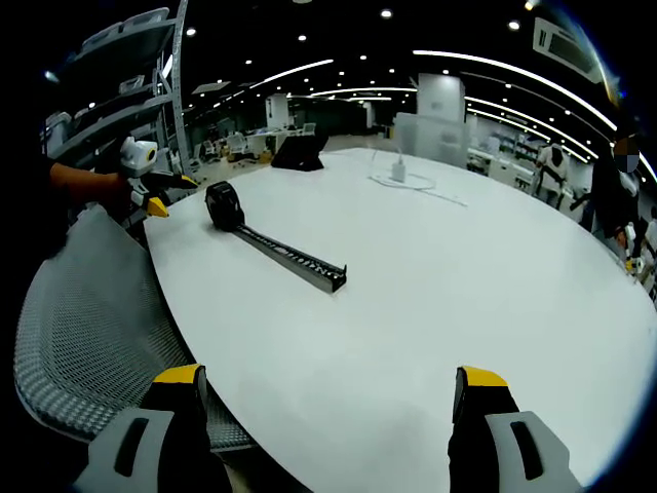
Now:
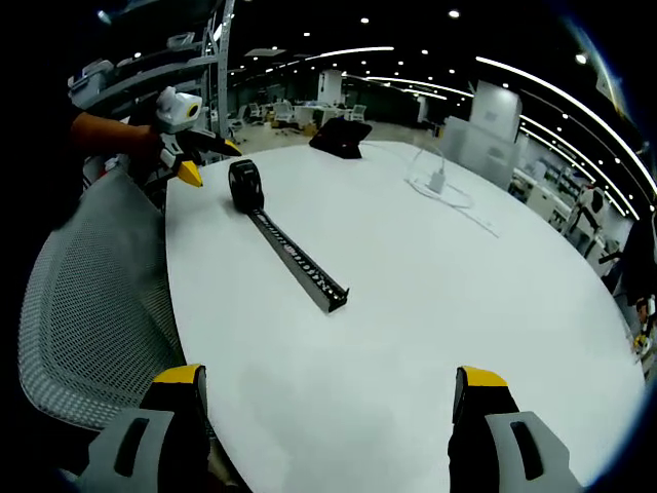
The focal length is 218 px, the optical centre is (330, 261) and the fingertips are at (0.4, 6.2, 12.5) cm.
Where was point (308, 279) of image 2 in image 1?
[304, 270]
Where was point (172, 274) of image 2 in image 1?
[170, 295]
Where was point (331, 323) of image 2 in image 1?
[335, 302]
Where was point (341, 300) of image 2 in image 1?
[341, 279]
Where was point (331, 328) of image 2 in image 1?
[335, 307]
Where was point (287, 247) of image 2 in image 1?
[278, 248]
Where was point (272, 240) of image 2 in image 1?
[261, 247]
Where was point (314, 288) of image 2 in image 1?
[312, 275]
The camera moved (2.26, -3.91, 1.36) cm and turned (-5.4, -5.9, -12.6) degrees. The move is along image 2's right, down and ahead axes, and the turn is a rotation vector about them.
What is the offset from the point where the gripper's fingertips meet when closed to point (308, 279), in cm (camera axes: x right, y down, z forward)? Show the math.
Match in image 1: (304, 270)
Lens distortion: small
Without the rotation = (304, 270) rotated by (5.4, 5.9, 12.6) degrees = (327, 246)
Shift in y = 246 - 279 = -33 px
Pixels from centre = 246 - 261 = -15 px
Depth = (focal length * move down - pixels from centre * move ahead) / shift = (218 * (-3.91) - (-15) * 1.36) / (-33) = (-852.38 - (-20.4)) / (-33) = -831.98 / (-33) = 25.2 cm
Right of the camera = (x - centre x) * depth / focal length = (308 - 330) * 25.2 / 218 = -2.5 cm
Down from the camera = (y - centre y) * depth / focal length = (279 - 261) * 25.2 / 218 = 2.1 cm
From the fingertips = (right, down, depth) - fingertips = (-2.5, 2.1, 25.2) - (0.4, 6.2, 12.5) = (-2.9, -4.1, 12.7) cm
Between the fingers? no
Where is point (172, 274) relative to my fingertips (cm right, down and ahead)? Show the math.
Match in image 1: (170, 295)
Lens distortion: too large to triangulate
Depth by eye ≈ 24.1 cm
Right of the camera ≈ -21.6 cm
Down from the camera ≈ 1.8 cm
From the fingertips = (right, down, depth) - fingertips = (-21.6, 1.8, 24.1) - (0.4, 6.2, 12.5) = (-22.0, -4.4, 11.6) cm
Between the fingers? no
